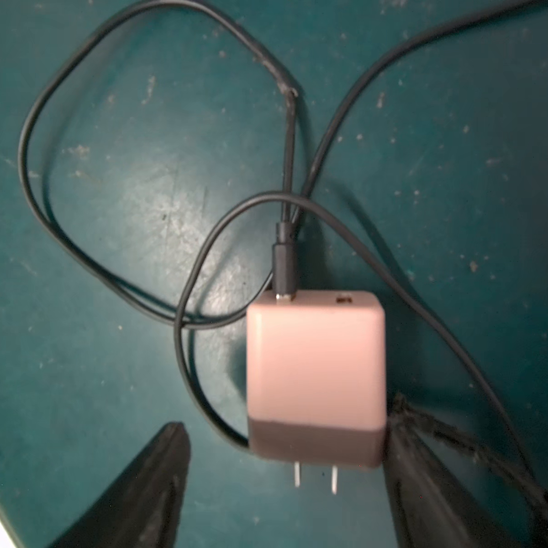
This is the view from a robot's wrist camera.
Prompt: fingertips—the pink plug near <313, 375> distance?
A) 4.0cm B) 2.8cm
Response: B)

